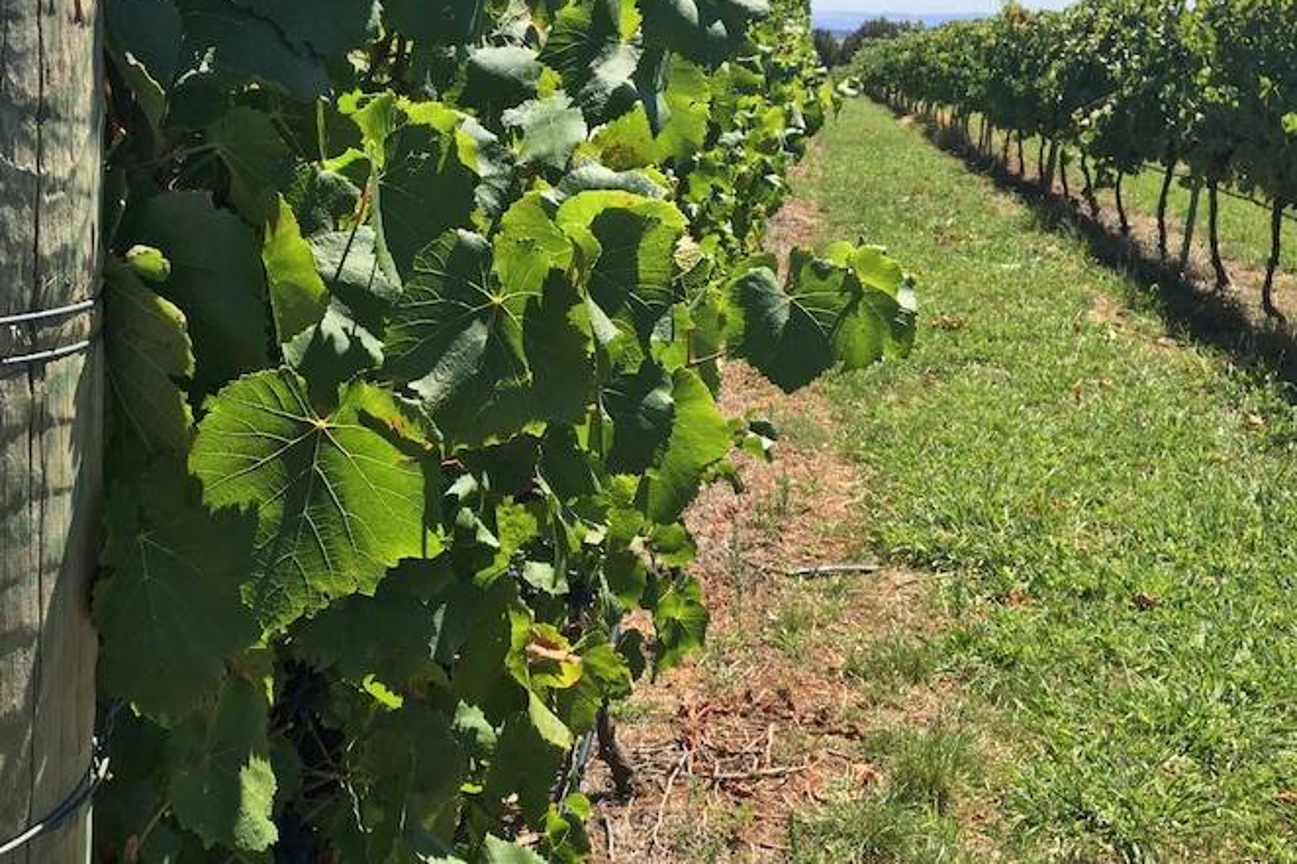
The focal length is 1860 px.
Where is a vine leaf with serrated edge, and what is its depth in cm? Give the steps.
Location: (314, 488)
Edge pixels: (240, 379), (379, 580)
Apparent size = √((379 − 240)² + (580 − 379)²) = 244 px
Actual size ≈ 10.5 cm
Distance from the camera = focal length × actual size ÷ apparent size = 1860 × 10.5 ÷ 244 = 80.0 cm
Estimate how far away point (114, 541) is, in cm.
76.0
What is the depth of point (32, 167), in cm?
68.9
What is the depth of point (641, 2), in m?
1.08
